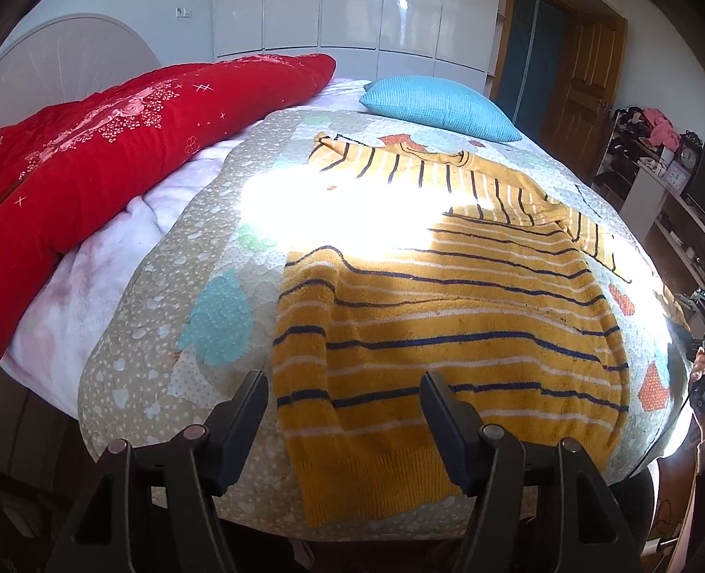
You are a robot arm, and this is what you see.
Operator: How far is pixel [298, 539] from where the picture was taken? Use a full sentence.
Robot: The distance from the camera to pixel [298, 539] comes out to 149 millimeters.
Operator: Nearer to camera: pixel [205, 144], or pixel [435, 407]? Use a full sentence.
Robot: Looking at pixel [205, 144] and pixel [435, 407], the camera sits closer to pixel [435, 407].
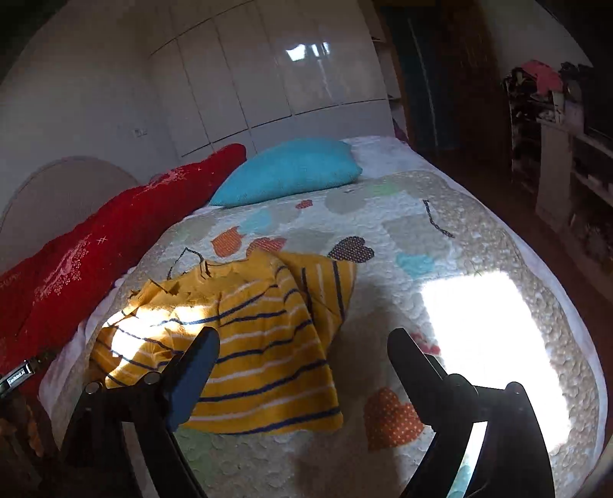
Operator: How far is pixel [288, 334] from where the picture was taken? Use a full sentence.
Robot: The distance from the camera to pixel [288, 334] comes out to 217 millimeters.
Operator: Nearer to camera: pixel [376, 313], or pixel [478, 178]? Use a full sentence.
Robot: Looking at pixel [376, 313] and pixel [478, 178], the camera sits closer to pixel [376, 313].
